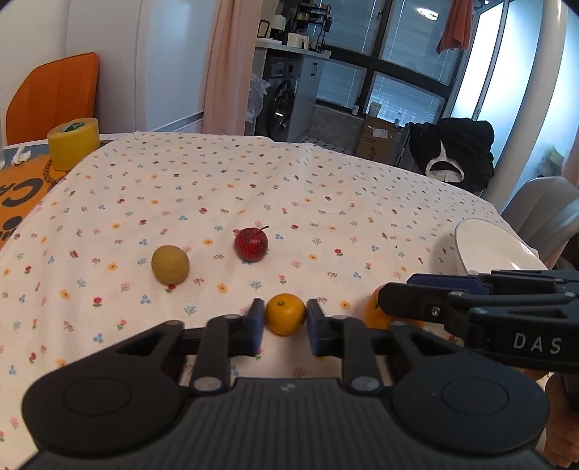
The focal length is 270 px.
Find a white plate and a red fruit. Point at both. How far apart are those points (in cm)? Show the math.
White plate: at (485, 247), depth: about 25.6 cm
Red fruit: at (250, 243), depth: about 19.5 cm
Difference across the image: about 26.2 cm
Depth difference = 25.6 - 19.5 = 6.1 cm
Total distance = sqrt(difference across the image^2 + depth difference^2) = sqrt(26.2^2 + 6.1^2) = 26.9 cm
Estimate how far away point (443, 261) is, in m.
0.25
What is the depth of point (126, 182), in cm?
25.2
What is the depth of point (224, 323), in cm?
9.6
